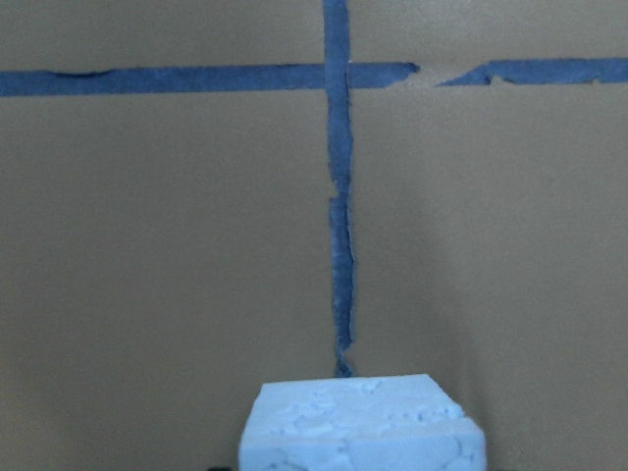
Please determine how far apart pixel x=226, y=435 and pixel x=275, y=50 are. Answer in inches. Just the number.
5.9

Depth reading at pixel x=148, y=326, in inches? Just the number.
6.8

Quick one: depth of pixel x=117, y=150, in inches? Just the number.
6.9

